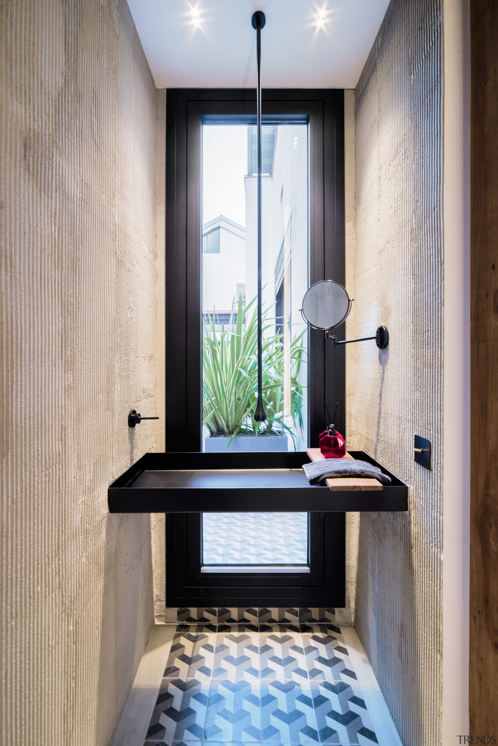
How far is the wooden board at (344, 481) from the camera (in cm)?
125.4
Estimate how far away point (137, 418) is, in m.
1.519
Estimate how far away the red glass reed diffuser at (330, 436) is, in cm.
158.9
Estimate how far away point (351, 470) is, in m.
1.327
